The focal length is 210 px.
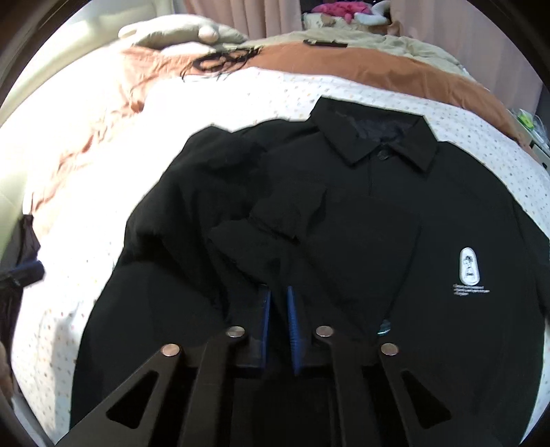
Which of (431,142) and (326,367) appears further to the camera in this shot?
(431,142)

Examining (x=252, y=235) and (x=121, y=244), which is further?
(x=121, y=244)

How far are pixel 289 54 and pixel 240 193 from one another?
51.1cm

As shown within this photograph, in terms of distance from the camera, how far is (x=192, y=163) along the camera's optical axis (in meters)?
0.17

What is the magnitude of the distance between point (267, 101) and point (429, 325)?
1.561 feet

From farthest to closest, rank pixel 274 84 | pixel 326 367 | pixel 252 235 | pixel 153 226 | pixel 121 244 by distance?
pixel 274 84 → pixel 121 244 → pixel 252 235 → pixel 153 226 → pixel 326 367

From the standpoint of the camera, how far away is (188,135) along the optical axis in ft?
1.25

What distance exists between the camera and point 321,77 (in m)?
0.39

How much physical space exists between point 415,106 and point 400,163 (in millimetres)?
258

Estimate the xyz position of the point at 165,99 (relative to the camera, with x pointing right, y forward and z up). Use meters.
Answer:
(-0.314, 0.443, 0.386)

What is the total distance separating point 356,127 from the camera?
0.28 m

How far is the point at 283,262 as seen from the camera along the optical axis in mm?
151

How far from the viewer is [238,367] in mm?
66

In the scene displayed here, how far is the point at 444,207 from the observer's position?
0.20 meters

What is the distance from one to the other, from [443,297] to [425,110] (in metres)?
0.42

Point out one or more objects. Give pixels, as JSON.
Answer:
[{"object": "black collared jacket", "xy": [361, 240]}]

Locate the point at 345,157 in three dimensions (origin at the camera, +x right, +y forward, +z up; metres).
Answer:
(0.090, 0.255, 0.104)

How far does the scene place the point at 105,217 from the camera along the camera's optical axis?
29.8 centimetres
